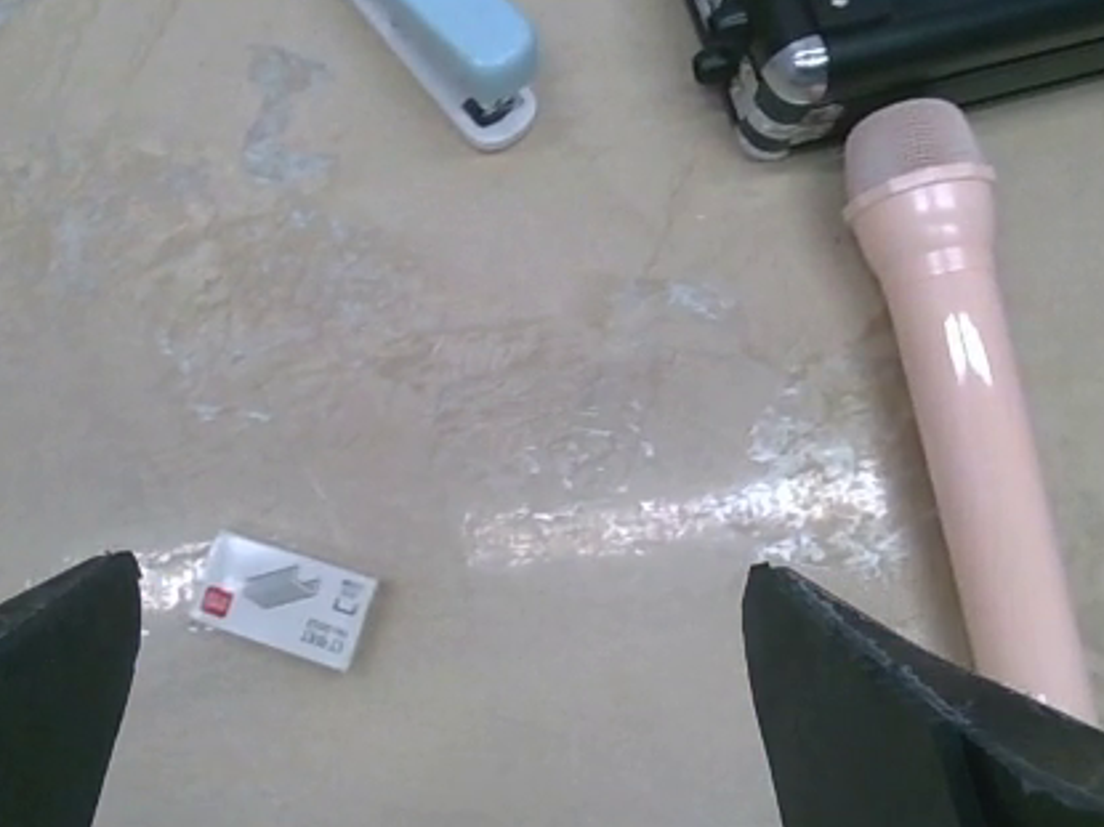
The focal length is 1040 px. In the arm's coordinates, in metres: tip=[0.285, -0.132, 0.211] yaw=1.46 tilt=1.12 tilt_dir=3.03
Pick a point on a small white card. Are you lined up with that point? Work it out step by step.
Small white card: pixel (283, 599)
Going straight down, the gripper lands at: (468, 658)
Error right in the picture ≈ -0.057 m
Error up in the picture ≈ 0.017 m
Picture right, in the arm's axes = (cos(yaw), sin(yaw)) = (cos(1.46), sin(1.46)) = (0.111, 0.994)
Picture up, in the arm's axes = (-sin(yaw), cos(yaw)) = (-0.994, 0.111)
Move = error right · picture right + error up · picture up = -0.057 · (0.111, 0.994) + 0.017 · (-0.994, 0.111) = (-0.023, -0.055) m
Target = tip + move = (0.285, -0.132) + (-0.023, -0.055) = (0.262, -0.187) m
Distance to move = √((-0.023)² + (-0.055)²) = 0.060 m
Lined up (within 0.02 m)? 0.060 ≥ 0.02, so no
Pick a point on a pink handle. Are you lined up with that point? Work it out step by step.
Pink handle: pixel (927, 222)
Going straight down, the gripper lands at: (468, 658)
Error right in the picture ≈ 0.149 m
Error up in the picture ≈ 0.134 m
Picture right, in the arm's axes = (cos(yaw), sin(yaw)) = (cos(1.46), sin(1.46)) = (0.111, 0.994)
Picture up, in the arm's axes = (-sin(yaw), cos(yaw)) = (-0.994, 0.111)
Move = error right · picture right + error up · picture up = 0.149 · (0.111, 0.994) + 0.134 · (-0.994, 0.111) = (-0.117, 0.163) m
Target = tip + move = (0.285, -0.132) + (-0.117, 0.163) = (0.168, 0.031) m
Distance to move = √((-0.117)² + 0.163²) = 0.201 m
Lined up (within 0.02 m)? 0.201 ≥ 0.02, so no
